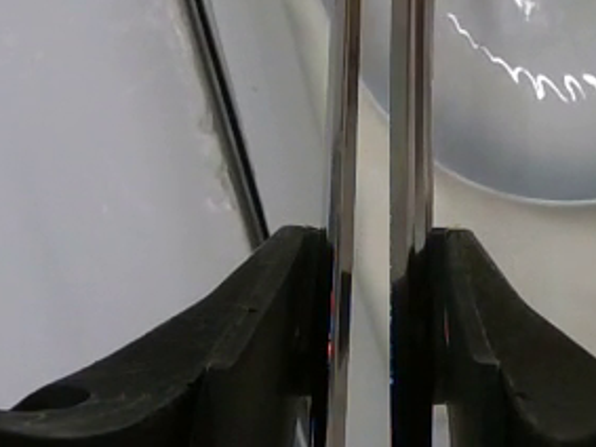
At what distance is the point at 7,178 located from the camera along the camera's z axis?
0.41 m

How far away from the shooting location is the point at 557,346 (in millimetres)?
90

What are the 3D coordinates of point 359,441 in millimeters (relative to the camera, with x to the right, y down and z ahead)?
(28, 95, 372)

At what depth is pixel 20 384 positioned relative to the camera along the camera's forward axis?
0.42m

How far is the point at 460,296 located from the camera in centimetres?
10.9

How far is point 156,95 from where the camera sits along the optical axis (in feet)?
1.23

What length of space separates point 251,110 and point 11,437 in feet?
1.05

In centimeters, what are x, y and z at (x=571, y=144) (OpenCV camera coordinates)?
(10.3, -3.0, 30.2)

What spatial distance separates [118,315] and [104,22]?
13.3cm

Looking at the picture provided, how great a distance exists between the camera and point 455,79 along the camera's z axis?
1.044 feet

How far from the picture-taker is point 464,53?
1.038 ft

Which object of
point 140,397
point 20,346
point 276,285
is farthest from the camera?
point 20,346

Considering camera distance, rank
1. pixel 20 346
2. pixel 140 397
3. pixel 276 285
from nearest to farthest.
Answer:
pixel 140 397 < pixel 276 285 < pixel 20 346

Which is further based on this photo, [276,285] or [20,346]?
[20,346]

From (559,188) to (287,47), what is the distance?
0.13 meters

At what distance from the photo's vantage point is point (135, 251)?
391 mm

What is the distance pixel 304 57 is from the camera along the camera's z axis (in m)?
0.35

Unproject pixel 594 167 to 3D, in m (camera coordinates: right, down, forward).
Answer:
(0.110, -0.020, 0.294)

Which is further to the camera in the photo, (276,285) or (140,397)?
(276,285)

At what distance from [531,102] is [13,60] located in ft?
0.78

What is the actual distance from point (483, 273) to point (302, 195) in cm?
24.4
